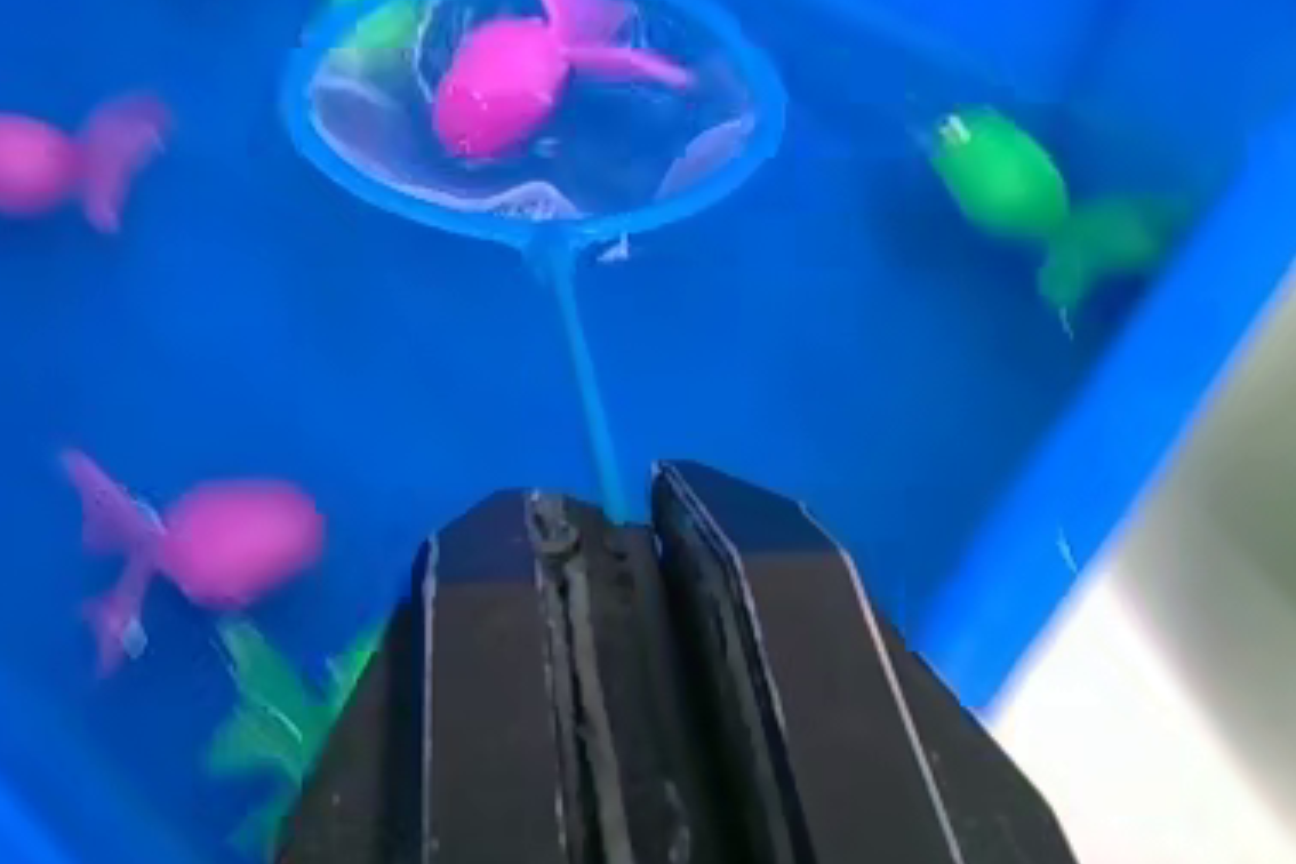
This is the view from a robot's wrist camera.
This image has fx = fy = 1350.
(1) Is it false that the small green fish at x=996, y=173 sits right of the photo's centre?
Solution: No
(2) Suppose someone exchanges the positions of the small green fish at x=996, y=173 and the pink toy fish at x=509, y=70; where would the small green fish at x=996, y=173 sit relative to the pink toy fish at x=509, y=70 in the photo, left or right?
Solution: Left
